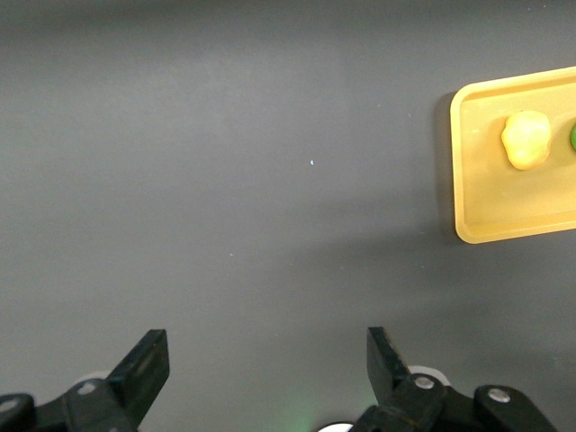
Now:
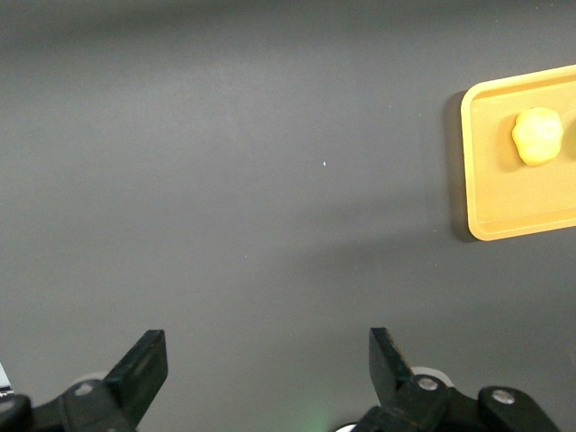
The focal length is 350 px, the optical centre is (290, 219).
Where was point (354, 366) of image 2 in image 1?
[338, 366]
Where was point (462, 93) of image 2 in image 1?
[452, 93]
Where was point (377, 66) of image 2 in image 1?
[367, 64]
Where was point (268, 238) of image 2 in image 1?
[254, 237]
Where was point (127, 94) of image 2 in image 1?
[111, 87]
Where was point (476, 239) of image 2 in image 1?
[463, 242]
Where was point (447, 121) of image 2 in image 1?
[437, 121]
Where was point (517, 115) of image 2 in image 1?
[506, 118]
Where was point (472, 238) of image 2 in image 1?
[459, 241]
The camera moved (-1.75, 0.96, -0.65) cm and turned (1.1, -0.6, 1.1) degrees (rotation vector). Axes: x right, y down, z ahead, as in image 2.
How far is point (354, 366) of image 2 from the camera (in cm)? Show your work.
Match in image 1: (338, 366)
Lens distortion: small
With the camera's turn undone = (338, 366) rotated by (-1.1, 0.6, -1.1) degrees = (345, 373)
Disparity in x = 345 - 354 = -9 px, too small to triangulate
Estimated depth ≈ 69.0 cm
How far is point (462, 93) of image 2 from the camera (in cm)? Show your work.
Match in image 1: (452, 93)
Lens distortion: small
With the camera's turn undone = (452, 93) rotated by (-1.1, 0.6, -1.1) degrees = (453, 97)
Disparity in x = 453 - 462 = -9 px, too small to triangulate
Estimated depth ≈ 57.4 cm
